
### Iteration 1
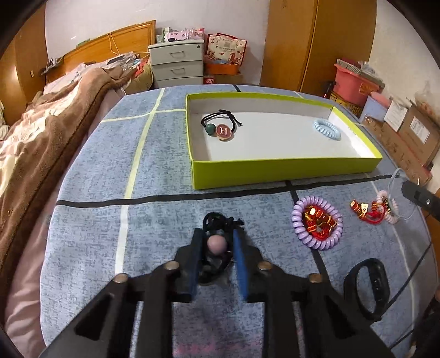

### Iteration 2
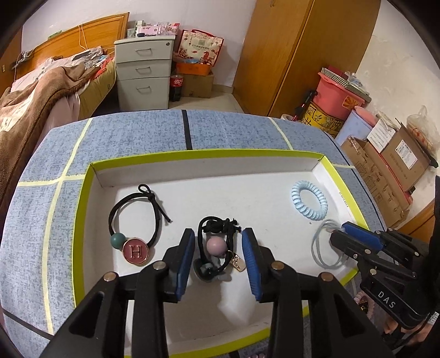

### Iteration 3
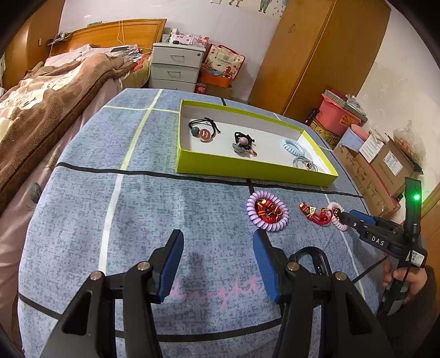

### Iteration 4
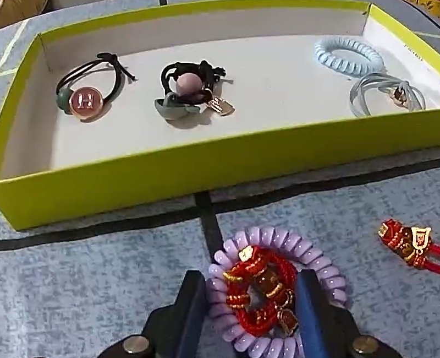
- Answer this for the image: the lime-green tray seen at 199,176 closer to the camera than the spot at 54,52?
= Yes
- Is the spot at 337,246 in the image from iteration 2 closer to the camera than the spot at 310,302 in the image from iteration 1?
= No
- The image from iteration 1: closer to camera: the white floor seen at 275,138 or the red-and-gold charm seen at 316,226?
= red-and-gold charm
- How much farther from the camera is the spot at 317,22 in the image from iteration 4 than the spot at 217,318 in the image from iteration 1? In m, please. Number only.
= 0.164
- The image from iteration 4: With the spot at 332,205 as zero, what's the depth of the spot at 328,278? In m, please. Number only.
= -0.026
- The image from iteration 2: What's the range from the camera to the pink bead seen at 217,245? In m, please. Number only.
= 0.117
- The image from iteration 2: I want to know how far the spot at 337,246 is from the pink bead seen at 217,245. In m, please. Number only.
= 0.125
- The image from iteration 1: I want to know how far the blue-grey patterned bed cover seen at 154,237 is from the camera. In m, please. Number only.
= 0.120
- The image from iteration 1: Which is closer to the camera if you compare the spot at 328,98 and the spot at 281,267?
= spot at 281,267
